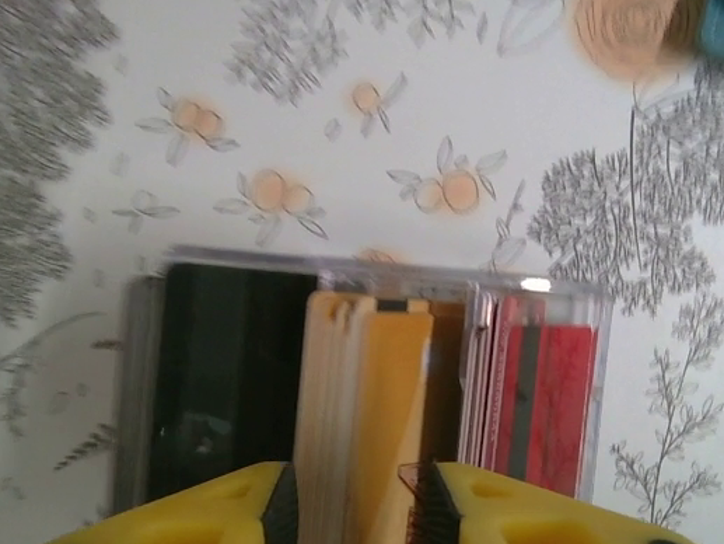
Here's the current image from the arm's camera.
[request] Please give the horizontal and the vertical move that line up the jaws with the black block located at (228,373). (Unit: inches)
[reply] 1.0 left and 0.4 up
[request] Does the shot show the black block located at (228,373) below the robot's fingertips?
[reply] no
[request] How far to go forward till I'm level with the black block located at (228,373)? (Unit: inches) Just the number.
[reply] 0.8
